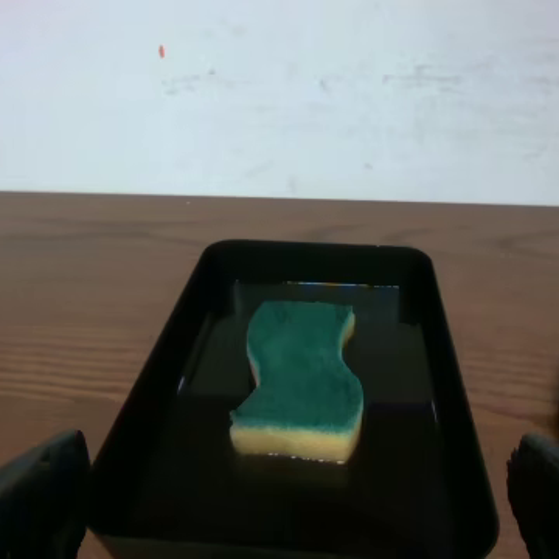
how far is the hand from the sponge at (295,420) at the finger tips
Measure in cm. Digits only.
18.5
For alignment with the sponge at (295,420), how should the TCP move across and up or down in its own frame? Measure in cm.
left 0.3, then down 11.8
